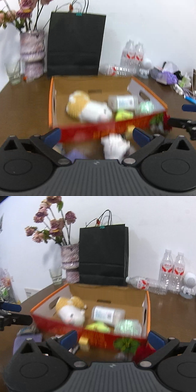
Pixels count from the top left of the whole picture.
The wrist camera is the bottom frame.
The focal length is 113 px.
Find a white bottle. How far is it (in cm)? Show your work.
Pixel: (106, 313)
Endpoints: (91, 314), (124, 318)
Apparent size = √((124 - 91)² + (318 - 314)²) = 33 px
Real size ≈ 9.4 cm
Depth = focal length · real size / apparent size = 113 · 9.4 / 33 = 32.2 cm
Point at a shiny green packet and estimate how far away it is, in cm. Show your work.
Pixel: (127, 325)
Endpoints: (114, 326), (141, 328)
Apparent size = √((141 - 114)² + (328 - 326)²) = 27 px
Real size ≈ 6.6 cm
Depth = focal length · real size / apparent size = 113 · 6.6 / 27 = 27.6 cm
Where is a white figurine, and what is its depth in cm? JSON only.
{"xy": [188, 284], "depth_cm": 49.1}
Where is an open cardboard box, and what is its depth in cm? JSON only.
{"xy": [148, 310], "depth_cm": 28.4}
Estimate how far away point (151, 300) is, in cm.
48.5
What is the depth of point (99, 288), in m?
0.435
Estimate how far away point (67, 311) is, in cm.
30.1
